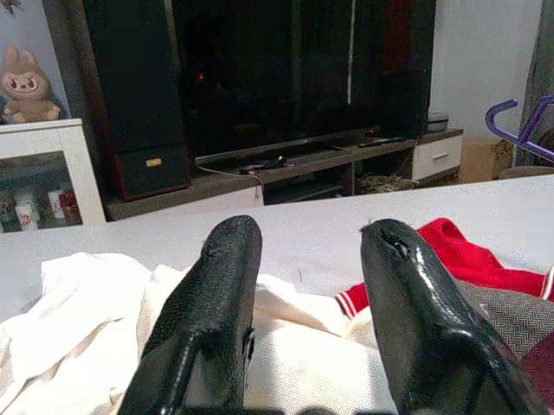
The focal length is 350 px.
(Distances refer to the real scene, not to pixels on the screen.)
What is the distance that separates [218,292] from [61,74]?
1.500m

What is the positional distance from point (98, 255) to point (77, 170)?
2.416ft

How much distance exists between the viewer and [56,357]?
0.269m

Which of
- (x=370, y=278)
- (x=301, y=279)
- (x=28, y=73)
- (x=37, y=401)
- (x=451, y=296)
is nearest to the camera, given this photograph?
(x=451, y=296)

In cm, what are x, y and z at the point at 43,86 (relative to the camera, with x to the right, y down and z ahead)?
(-78.7, -40.3, 117.8)

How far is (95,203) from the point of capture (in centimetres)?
109.3

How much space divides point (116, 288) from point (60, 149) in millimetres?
848

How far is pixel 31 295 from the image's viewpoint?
416mm

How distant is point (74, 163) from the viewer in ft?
3.399

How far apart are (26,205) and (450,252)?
1.190m

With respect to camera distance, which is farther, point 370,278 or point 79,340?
point 79,340

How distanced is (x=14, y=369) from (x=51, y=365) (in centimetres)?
2.7

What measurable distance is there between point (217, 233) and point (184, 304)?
0.026 metres

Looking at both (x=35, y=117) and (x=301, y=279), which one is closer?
(x=301, y=279)

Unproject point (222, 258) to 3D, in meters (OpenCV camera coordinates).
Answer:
(-0.012, 0.011, 0.074)

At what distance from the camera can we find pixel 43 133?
0.975 metres

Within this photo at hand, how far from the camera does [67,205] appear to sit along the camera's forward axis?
1106mm

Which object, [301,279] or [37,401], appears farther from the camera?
[301,279]

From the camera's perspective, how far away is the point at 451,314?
6.1cm

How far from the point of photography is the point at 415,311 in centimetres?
6.5

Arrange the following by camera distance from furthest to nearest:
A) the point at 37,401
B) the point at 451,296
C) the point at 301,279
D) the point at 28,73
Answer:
the point at 28,73, the point at 301,279, the point at 37,401, the point at 451,296

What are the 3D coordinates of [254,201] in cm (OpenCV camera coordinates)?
(-10.1, -2.4, 143.3)

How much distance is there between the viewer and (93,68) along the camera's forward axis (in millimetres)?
1079
